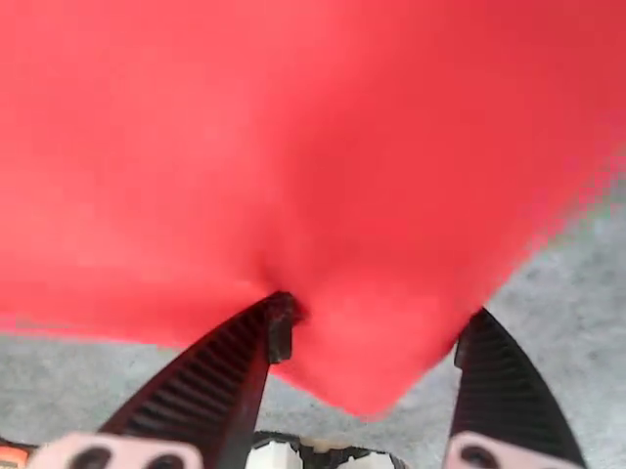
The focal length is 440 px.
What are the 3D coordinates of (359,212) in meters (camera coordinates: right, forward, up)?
(0.010, 0.123, 0.006)

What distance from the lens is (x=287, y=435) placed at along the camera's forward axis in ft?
0.750

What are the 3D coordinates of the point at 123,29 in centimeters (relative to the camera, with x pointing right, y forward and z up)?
(-4.1, 9.1, 4.2)

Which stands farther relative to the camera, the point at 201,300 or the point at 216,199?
the point at 201,300

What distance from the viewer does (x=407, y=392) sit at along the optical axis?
0.632 feet

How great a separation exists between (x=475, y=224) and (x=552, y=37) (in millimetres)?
50

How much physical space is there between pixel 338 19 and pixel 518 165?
57 millimetres

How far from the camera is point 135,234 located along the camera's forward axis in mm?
130

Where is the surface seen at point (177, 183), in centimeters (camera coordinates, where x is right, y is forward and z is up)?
(-3.9, 11.8, 1.4)

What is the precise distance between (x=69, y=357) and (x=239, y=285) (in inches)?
3.37

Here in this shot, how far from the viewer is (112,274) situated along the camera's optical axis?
0.141 metres

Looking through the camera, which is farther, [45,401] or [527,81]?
[45,401]

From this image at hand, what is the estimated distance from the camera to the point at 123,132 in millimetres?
108

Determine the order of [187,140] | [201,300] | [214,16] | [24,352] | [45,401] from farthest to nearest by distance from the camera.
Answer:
[45,401] > [24,352] > [201,300] > [187,140] > [214,16]

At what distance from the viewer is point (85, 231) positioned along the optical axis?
0.424 ft

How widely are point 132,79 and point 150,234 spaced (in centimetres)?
4.8

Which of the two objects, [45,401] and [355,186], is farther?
[45,401]

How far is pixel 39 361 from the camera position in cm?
17.8

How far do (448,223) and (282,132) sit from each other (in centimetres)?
5.3

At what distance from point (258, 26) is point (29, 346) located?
15.4 centimetres

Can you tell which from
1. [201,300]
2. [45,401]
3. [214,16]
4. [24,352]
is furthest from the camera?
[45,401]

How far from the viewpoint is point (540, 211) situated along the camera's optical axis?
0.396ft

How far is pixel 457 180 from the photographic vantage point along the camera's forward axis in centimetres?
11.5
